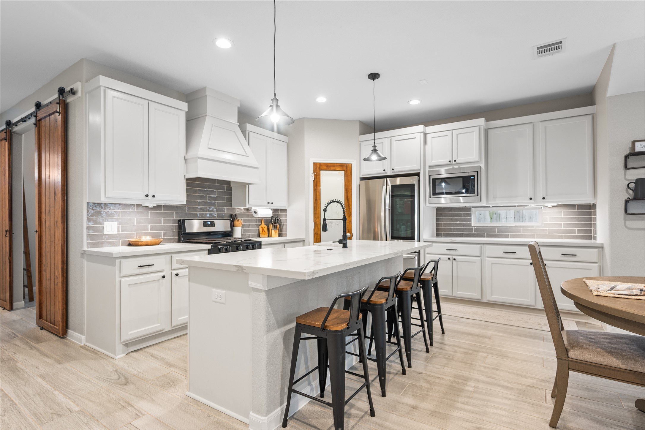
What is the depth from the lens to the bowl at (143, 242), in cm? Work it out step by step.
Edges: (128, 241), (162, 241)
Actual span parallel to the image plane ≈ 36.4 cm
Apparent span = 162 - 128 = 34 px
Focal length ≈ 320 px
Distance = focal length × actual span / apparent span = 320 × 36.4 / 34 = 342.6 cm
